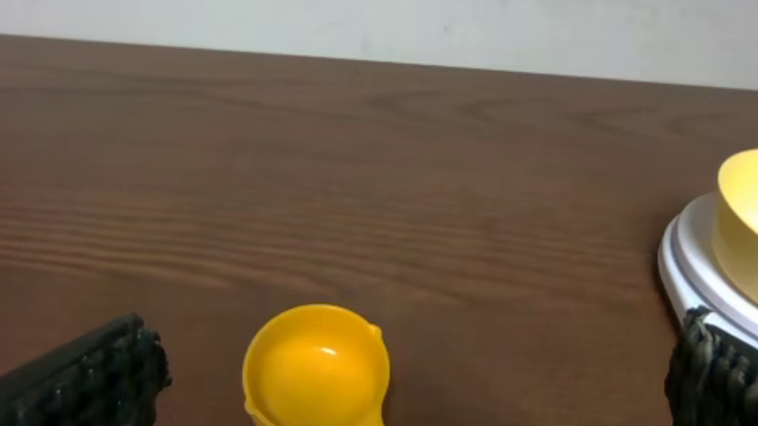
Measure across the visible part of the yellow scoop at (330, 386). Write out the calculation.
Actual size ≈ 6.2 cm
Edges: (247, 403), (388, 376)
Size in pixels = sqrt((388 - 247)^2 + (403 - 376)^2) = 144 px
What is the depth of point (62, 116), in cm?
45.9
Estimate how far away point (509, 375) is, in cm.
28.0
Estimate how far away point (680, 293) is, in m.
0.31
